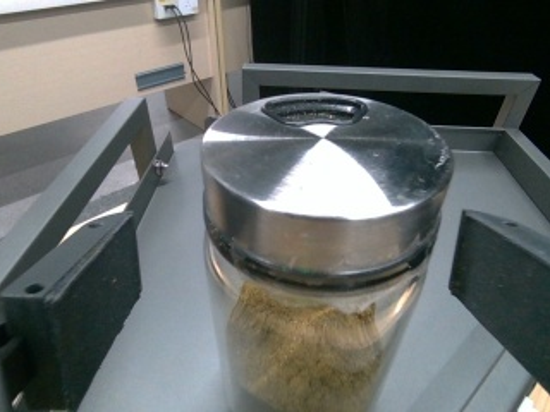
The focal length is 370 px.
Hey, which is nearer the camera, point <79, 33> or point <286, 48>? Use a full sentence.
In the depth comparison of point <79, 33> and point <286, 48>, the closer one is point <79, 33>.
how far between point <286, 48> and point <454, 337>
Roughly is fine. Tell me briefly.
The distance of point <286, 48> from point <454, 337> is about 157 cm.
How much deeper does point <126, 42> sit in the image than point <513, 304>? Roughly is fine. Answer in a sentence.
The distance from the camera to point <126, 42> minus the distance to point <513, 304> comes out to 116 cm.
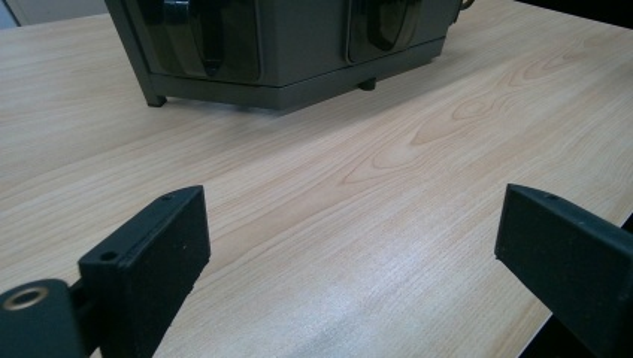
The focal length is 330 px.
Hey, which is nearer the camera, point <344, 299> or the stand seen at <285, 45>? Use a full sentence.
In the depth comparison of point <344, 299> and the stand seen at <285, 45>, the closer one is point <344, 299>.
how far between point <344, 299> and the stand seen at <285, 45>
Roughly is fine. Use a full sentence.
The distance of point <344, 299> from the stand seen at <285, 45> is about 16 cm.
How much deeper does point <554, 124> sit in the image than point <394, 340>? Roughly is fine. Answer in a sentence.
The distance from the camera to point <554, 124> minus the distance to point <394, 340> comes out to 12 cm.
